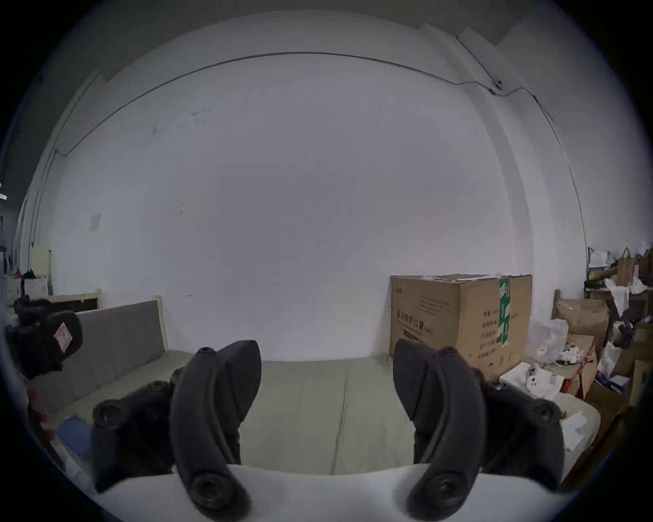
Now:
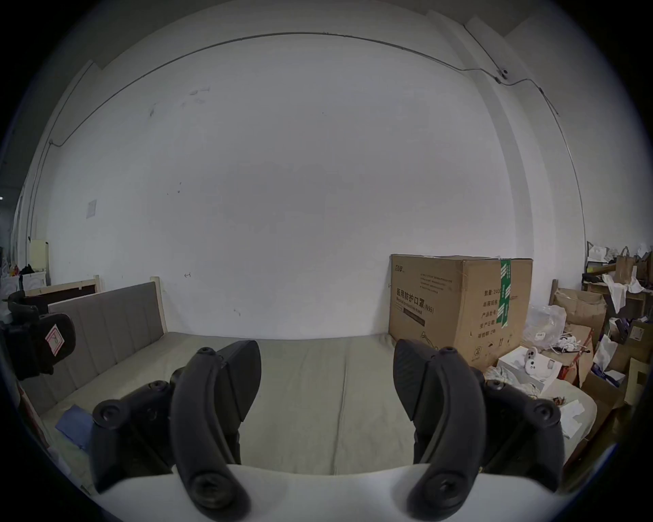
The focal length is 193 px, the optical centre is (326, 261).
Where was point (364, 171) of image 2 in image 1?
[363, 193]
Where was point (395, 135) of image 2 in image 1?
[393, 155]
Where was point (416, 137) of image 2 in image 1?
[414, 157]
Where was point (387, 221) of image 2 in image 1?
[387, 242]
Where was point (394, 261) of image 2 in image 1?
[393, 283]
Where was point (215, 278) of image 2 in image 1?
[217, 299]
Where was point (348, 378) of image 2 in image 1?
[348, 400]
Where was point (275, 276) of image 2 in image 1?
[276, 298]
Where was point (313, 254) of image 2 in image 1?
[314, 276]
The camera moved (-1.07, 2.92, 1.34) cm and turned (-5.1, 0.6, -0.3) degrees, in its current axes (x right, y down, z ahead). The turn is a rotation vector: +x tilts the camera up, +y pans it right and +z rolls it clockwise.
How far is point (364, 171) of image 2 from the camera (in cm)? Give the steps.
Same point in image 1: (363, 193)
Lens distortion: too large to triangulate
Depth by eye ≈ 107.8 cm
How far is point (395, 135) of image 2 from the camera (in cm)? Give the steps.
Same point in image 1: (393, 155)
Lens distortion: too large to triangulate
Depth by eye ≈ 107.5 cm
